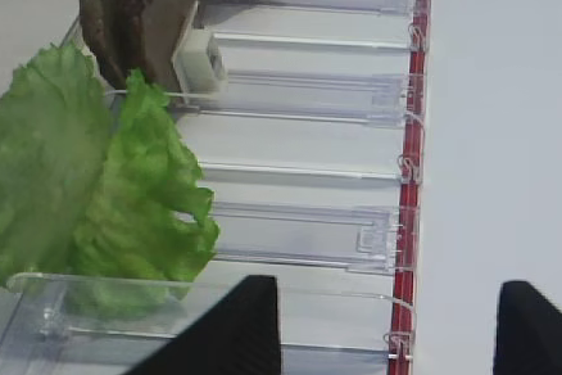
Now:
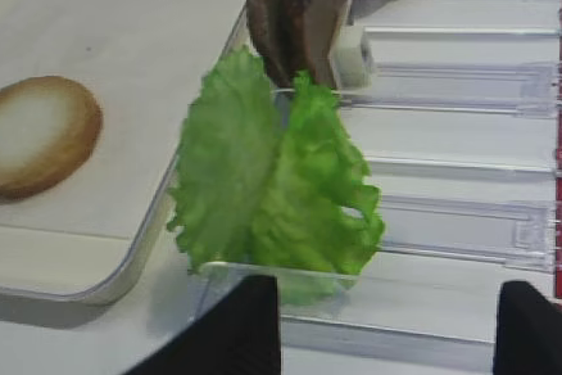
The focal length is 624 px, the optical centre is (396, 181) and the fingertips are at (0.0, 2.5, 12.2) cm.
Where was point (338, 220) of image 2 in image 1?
[169, 225]
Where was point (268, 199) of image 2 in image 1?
[94, 205]
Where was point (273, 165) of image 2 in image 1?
[101, 168]
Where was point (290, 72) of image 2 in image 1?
[125, 72]
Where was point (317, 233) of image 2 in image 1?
[147, 240]
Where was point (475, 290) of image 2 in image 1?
[318, 296]
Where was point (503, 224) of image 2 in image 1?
[347, 229]
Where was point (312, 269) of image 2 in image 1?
[141, 277]
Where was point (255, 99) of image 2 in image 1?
[81, 97]
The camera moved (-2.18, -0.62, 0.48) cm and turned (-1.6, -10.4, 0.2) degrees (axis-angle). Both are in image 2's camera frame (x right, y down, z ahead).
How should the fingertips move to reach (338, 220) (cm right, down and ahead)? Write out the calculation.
Match in image 1: (169, 225)
Lens distortion: small
Corrected for the turn = (169, 225) rotated by (1.6, 10.4, -0.2) degrees = (291, 206)
Disparity in x = 291 - 338 = -47 px
Pixels from centre = 291 - 396 = -105 px
Depth = (focal length * move right - pixels from centre * move ahead) / disparity = (624 * (-2.18) - (-105) * 0.48) / (-47) = (-1360.32 - (-50.4)) / (-47) = -1309.92 / (-47) = 27.9 cm
Right of the camera = (x - centre x) * depth / focal length = (338 - 396) * 27.9 / 624 = -2.6 cm
Down from the camera = (y - centre y) * depth / focal length = (220 - 181) * 27.9 / 624 = 1.7 cm
From the fingertips = (right, down, depth) - fingertips = (-2.6, 1.7, 27.9) - (0.0, 2.5, 12.2) = (-2.6, -0.8, 15.7) cm
Is that point where the fingertips would close? no
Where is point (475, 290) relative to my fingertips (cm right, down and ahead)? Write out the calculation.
Match in image 1: (318, 296)
Lens distortion: small
Corrected for the turn = (318, 296) rotated by (1.6, 10.4, -0.2) degrees = (432, 277)
Disparity in x = 432 - 475 = -43 px
Pixels from centre = 432 - 396 = 36 px
Depth = (focal length * move right - pixels from centre * move ahead) / disparity = (624 * (-2.18) - 36 * 0.48) / (-43) = (-1360.32 - 17.28) / (-43) = -1377.6 / (-43) = 32.0 cm
Right of the camera = (x - centre x) * depth / focal length = (475 - 396) * 32.0 / 624 = 4.1 cm
Down from the camera = (y - centre y) * depth / focal length = (290 - 181) * 32.0 / 624 = 5.6 cm
From the fingertips = (right, down, depth) - fingertips = (4.1, 5.6, 32.0) - (0.0, 2.5, 12.2) = (4.1, 3.1, 19.8) cm
Is that point where the fingertips would close? no
